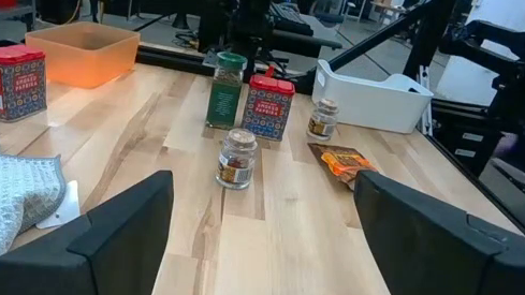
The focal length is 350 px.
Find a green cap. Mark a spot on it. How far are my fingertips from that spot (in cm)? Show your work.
Where the fingertips would meet: at (266, 184), depth ~ 11.0 cm
Green cap: at (232, 61), depth ~ 48.8 cm
Ahead = object depth - fingertip depth = 48.8 - 11.0 = 37.8 cm
Right of the fingertips ~ -1.2 cm
Down from the fingertips ~ -10.6 cm
Straight-line distance = sqrt(ahead**2 + right**2 + down**2) = sqrt(37.8**2 + (-1.2)**2 + (-10.6)**2) = 39.3 cm
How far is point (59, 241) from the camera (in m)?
0.062
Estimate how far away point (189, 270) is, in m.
0.282
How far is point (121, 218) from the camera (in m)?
0.072
